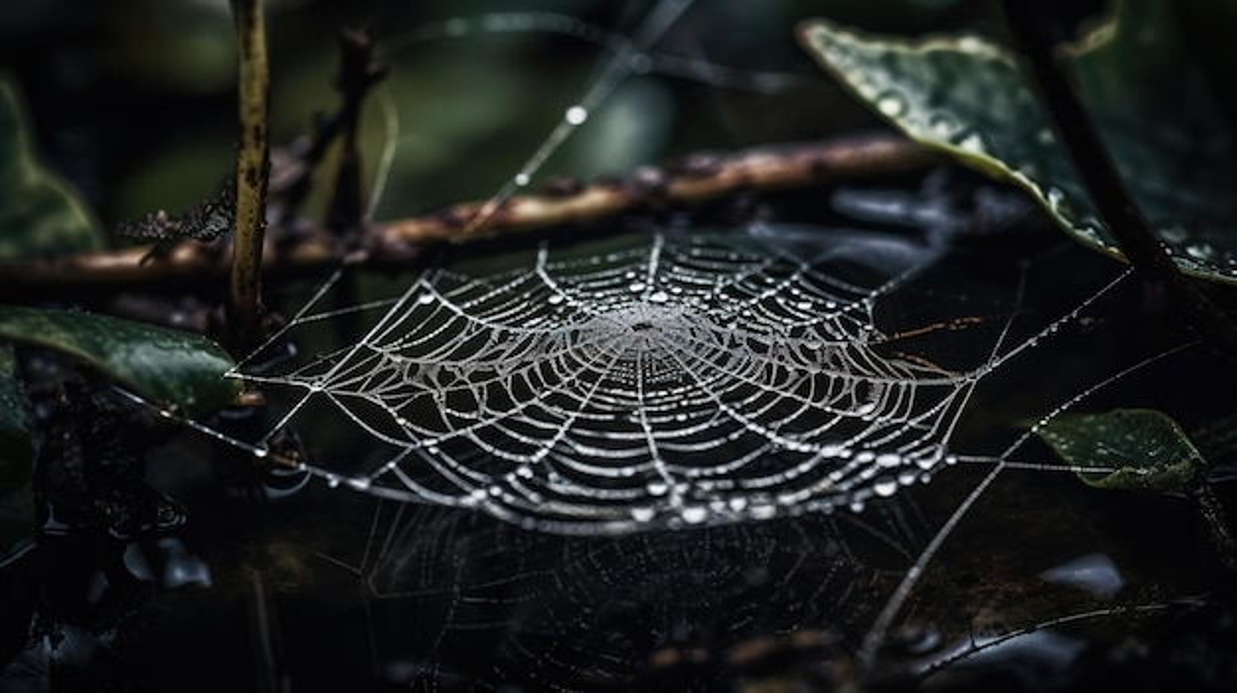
What distance separates the green leaf at (1127,451) from the camera? Answer: The distance between the lens and the green leaf at (1127,451) is 44.1cm.
Longest side of the green leaf at (1127,451) — how long? Answer: Tip to tip, the green leaf at (1127,451) measures about 4.1cm.
